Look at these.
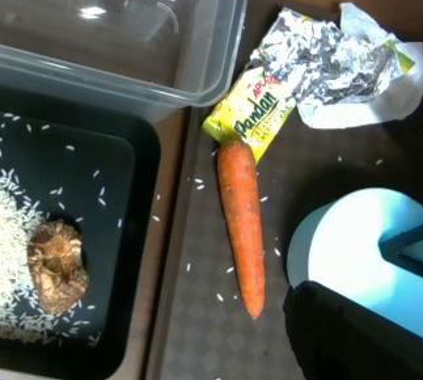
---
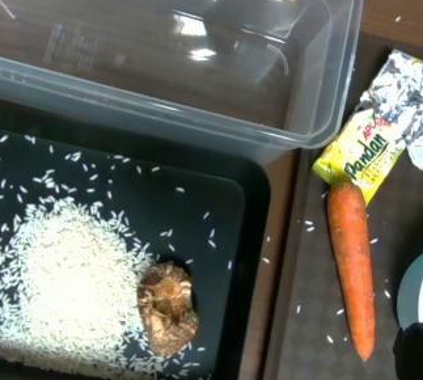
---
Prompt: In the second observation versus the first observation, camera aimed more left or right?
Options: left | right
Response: left

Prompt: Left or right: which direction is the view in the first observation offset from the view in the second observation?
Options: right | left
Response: right

